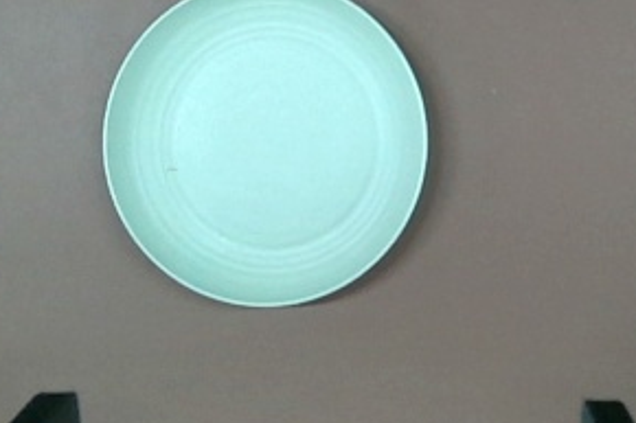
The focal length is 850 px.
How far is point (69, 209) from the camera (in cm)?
61.7
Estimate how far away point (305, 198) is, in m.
0.598
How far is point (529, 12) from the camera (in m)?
0.594
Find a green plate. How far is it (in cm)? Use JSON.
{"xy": [264, 112], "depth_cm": 60.2}
